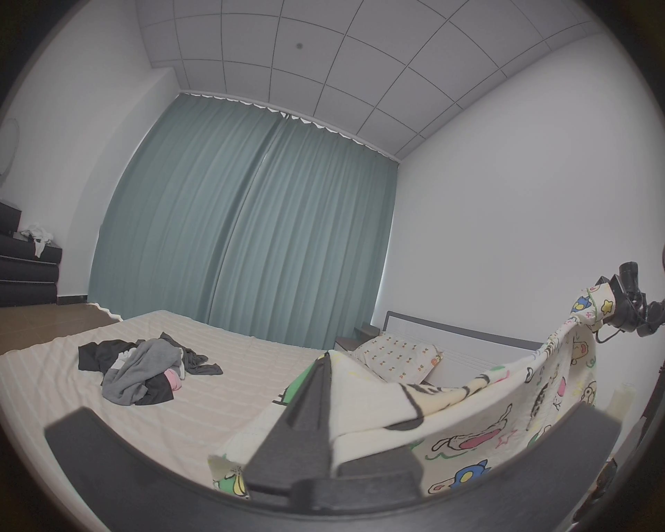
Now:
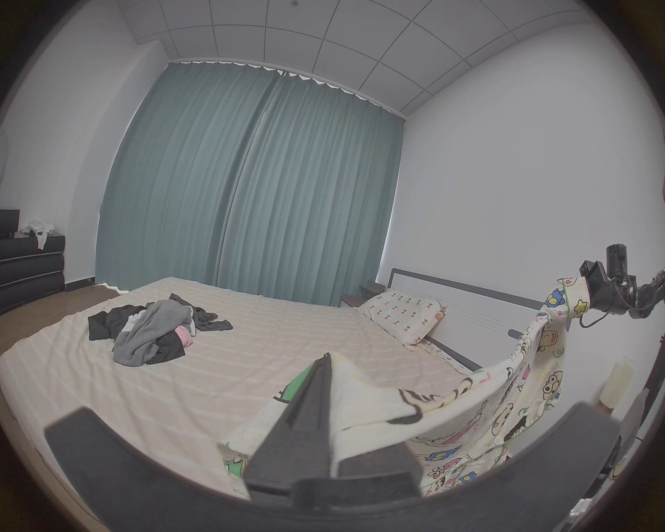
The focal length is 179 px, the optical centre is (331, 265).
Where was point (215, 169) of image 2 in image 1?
[216, 206]
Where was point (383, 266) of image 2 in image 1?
[378, 309]
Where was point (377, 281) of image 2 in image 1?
[372, 323]
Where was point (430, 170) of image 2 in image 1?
[423, 213]
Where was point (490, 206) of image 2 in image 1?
[483, 248]
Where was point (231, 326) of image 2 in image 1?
[221, 371]
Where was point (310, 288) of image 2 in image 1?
[304, 330]
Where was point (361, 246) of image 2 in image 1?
[356, 288]
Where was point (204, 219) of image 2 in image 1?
[201, 255]
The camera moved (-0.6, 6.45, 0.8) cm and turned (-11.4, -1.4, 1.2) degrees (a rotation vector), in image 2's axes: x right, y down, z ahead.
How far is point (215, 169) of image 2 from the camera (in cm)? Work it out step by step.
In image 1: (216, 206)
Lens distortion: too large to triangulate
Depth by eye ≈ 140.1 cm
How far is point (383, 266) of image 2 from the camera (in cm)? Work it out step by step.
In image 1: (378, 309)
Lens distortion: small
With the camera's turn undone = (378, 309) rotated by (11.4, 1.4, -1.2) degrees = (382, 272)
Disparity in y = 272 - 266 = 6 px, too small to triangulate
Depth by eye ≈ 194.6 cm
